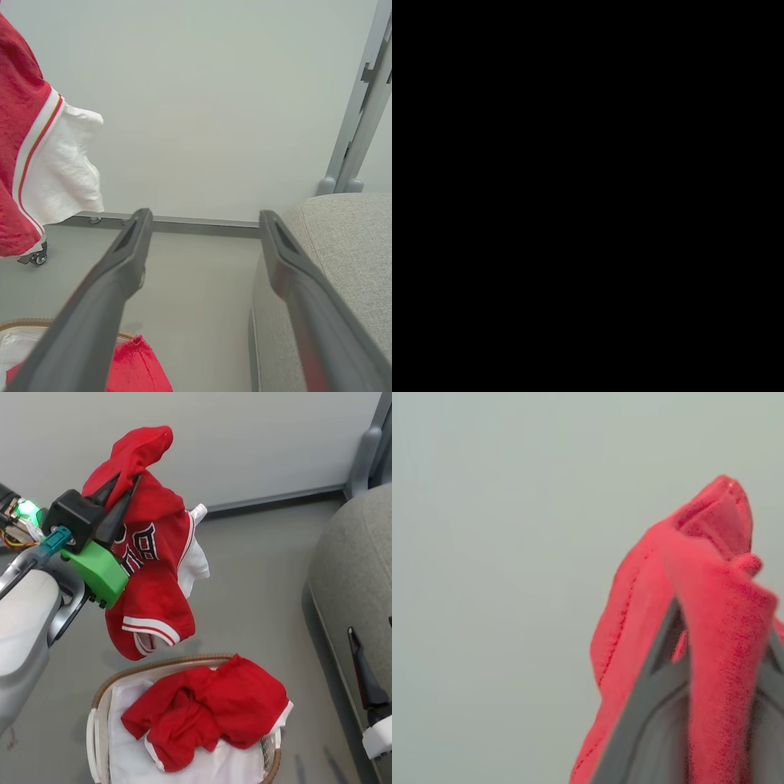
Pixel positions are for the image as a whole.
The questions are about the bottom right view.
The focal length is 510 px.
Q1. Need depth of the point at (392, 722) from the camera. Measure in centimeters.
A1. 46.9

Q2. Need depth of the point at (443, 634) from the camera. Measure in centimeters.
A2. 47.0

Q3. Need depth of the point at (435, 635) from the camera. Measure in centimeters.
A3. 46.8

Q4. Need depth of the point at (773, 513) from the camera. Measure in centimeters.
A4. 58.8

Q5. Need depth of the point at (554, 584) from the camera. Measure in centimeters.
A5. 49.9

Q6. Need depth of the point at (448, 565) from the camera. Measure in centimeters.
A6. 45.9

